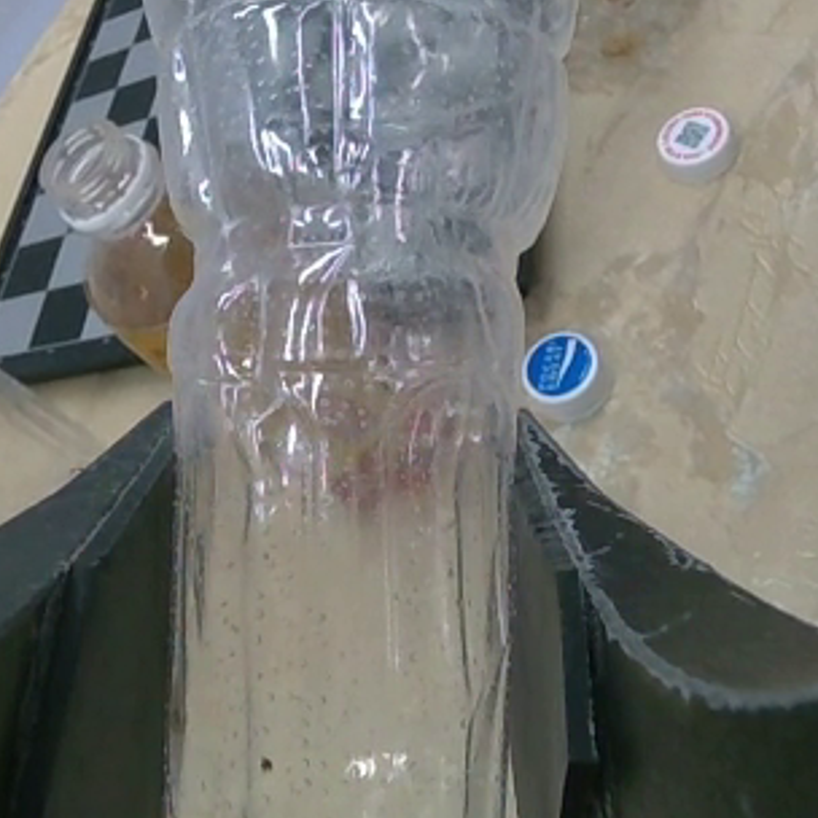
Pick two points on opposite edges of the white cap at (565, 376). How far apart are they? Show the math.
Real size ≈ 3.2 cm
Edges: (545, 337), (585, 416)
Apparent size = sqrt((585 - 545)^2 + (416 - 337)^2) = 89 px
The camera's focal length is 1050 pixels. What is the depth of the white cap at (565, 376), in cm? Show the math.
Depth = focal length * real size / apparent size = 1050 * 3.2 / 89 = 37.8 cm
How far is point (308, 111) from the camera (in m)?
0.109
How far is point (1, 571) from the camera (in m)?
0.088
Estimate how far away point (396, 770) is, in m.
0.099
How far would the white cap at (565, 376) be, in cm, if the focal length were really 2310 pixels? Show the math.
Depth = focal length * real size / apparent size = 2310 * 3.2 / 89 = 83.1 cm
